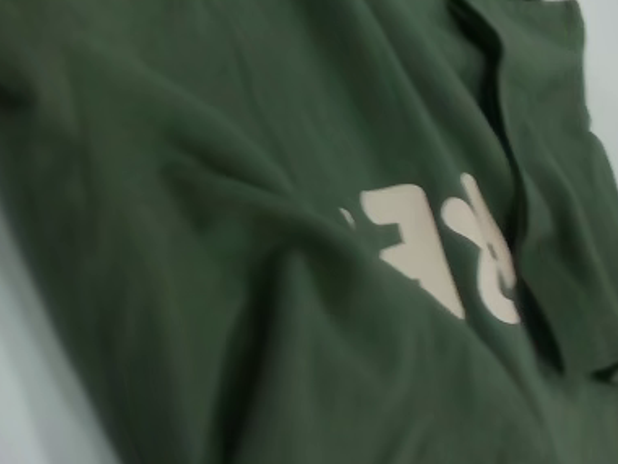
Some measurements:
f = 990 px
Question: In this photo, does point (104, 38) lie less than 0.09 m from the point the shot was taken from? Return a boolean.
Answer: False

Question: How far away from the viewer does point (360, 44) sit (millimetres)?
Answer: 332 mm

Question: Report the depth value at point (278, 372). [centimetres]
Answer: 22.5 cm

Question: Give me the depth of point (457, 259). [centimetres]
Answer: 34.9 cm

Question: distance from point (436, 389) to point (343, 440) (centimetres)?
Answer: 4.9 cm

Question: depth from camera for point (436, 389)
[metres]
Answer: 0.280 m

